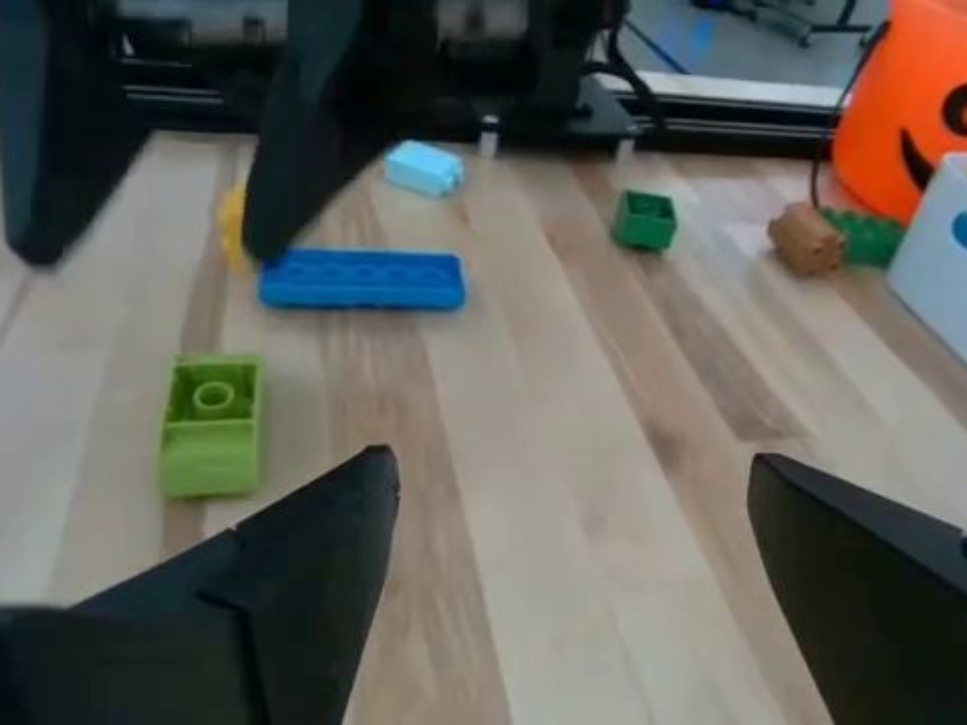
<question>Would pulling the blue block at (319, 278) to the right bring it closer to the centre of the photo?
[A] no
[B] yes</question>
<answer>B</answer>
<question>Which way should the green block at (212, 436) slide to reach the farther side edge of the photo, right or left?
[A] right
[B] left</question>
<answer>A</answer>
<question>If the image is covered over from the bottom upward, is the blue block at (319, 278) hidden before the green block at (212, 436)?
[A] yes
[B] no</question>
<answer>B</answer>
